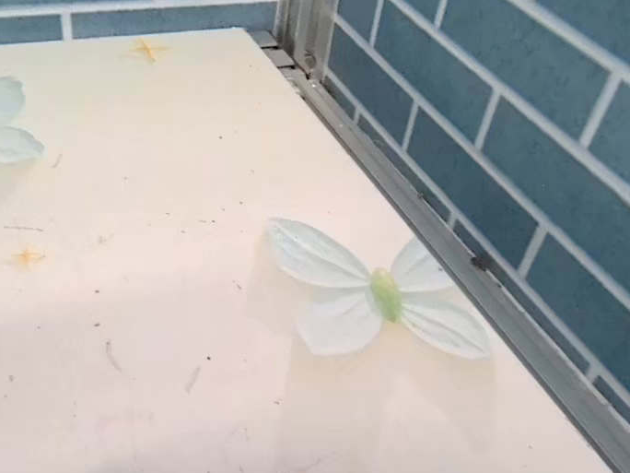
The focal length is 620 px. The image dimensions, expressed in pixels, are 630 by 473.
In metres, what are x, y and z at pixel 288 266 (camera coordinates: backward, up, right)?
(-0.295, -0.014, -0.013)

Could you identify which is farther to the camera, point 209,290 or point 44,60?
point 44,60

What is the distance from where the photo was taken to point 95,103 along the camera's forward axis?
0.362 metres

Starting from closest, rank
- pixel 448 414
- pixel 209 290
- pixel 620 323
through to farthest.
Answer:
1. pixel 448 414
2. pixel 209 290
3. pixel 620 323

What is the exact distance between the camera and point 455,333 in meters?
0.282

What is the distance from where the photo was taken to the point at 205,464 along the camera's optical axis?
21.1cm

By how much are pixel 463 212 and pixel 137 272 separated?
0.220 m

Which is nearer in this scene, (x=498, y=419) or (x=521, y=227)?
(x=498, y=419)

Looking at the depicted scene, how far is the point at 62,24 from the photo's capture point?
17.04 inches

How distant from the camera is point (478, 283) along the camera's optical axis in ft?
1.174

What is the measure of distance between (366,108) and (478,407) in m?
0.275

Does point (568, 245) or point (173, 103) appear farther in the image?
point (173, 103)

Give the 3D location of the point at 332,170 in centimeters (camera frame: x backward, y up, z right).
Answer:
(-35.8, 3.3, 0.9)

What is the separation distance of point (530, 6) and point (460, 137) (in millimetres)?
83

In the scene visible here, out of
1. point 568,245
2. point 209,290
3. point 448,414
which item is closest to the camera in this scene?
point 448,414

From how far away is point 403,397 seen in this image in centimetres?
25.0

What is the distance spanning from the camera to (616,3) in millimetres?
299

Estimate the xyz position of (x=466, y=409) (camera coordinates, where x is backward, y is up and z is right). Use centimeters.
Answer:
(-25.2, -6.6, 6.0)

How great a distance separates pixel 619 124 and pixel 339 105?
0.243 meters

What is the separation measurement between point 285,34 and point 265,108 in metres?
0.136

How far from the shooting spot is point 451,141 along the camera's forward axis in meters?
0.406

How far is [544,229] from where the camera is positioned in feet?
1.152
